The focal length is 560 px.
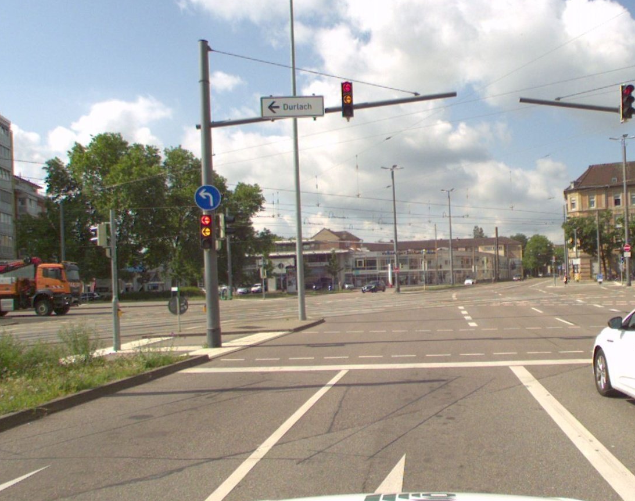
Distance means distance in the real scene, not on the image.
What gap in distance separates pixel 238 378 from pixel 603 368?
553 centimetres

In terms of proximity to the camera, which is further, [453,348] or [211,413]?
[453,348]

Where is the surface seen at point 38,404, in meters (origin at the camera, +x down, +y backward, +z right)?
(1.79, -7.06, -3.17)

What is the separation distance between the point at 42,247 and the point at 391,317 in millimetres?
52837

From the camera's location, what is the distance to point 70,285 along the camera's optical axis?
39831mm

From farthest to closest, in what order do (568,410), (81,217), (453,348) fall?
(81,217) → (453,348) → (568,410)

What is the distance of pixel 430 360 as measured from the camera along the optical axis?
34.5 feet

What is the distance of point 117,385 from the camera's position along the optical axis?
28.2 ft

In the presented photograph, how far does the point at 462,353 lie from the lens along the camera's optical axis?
11251 millimetres

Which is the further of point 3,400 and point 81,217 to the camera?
point 81,217

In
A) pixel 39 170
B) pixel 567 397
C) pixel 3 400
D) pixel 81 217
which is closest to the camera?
pixel 567 397

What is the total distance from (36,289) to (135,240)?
1693 inches

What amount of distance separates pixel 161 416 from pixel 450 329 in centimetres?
1204

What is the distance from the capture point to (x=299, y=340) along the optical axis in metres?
15.1

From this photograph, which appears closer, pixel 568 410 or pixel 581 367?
pixel 568 410

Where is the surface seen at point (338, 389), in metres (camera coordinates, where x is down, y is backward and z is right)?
(1.97, -7.97, 0.35)

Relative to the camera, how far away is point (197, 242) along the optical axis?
257ft

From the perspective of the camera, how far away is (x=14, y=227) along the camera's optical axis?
67.2 metres

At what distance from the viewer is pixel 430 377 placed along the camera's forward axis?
8647mm

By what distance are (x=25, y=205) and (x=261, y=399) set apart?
277 feet

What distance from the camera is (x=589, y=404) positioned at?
20.6 feet

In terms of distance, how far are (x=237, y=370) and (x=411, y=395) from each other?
3.89 metres

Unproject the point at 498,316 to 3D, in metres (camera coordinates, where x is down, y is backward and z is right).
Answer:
(2.65, -21.75, 7.40)
